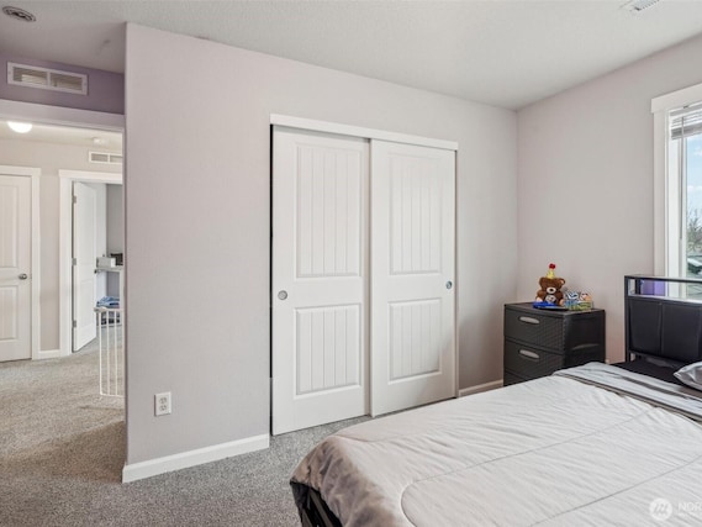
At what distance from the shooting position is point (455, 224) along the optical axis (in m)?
3.25

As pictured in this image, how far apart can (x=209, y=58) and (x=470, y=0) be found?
1500 millimetres

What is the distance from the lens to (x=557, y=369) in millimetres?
2625

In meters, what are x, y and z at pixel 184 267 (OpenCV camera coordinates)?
(-0.96, 0.02, 2.35)

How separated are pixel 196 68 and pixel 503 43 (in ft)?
5.99

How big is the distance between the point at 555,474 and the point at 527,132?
10.0 feet

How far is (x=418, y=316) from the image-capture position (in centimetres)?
312

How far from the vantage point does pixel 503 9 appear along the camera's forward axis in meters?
2.02

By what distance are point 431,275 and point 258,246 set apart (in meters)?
1.38

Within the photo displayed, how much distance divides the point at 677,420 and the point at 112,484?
2.63 metres

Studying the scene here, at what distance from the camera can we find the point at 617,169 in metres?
2.69

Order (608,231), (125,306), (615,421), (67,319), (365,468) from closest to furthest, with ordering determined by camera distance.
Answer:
(365,468) → (615,421) → (125,306) → (608,231) → (67,319)

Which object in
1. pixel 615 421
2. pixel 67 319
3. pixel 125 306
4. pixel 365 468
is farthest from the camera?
pixel 67 319

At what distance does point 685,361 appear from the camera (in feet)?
7.01

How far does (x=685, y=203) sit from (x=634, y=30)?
108 centimetres

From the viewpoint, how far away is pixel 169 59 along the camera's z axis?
231cm

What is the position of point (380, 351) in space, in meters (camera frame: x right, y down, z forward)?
(0.22, 0.65, 2.97)

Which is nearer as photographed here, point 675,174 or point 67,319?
point 675,174

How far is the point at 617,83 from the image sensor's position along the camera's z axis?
2.67 m

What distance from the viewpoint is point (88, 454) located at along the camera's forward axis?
2470mm

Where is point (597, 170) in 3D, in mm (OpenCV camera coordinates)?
(1795, -673, 2824)

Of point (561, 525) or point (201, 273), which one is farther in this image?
point (201, 273)
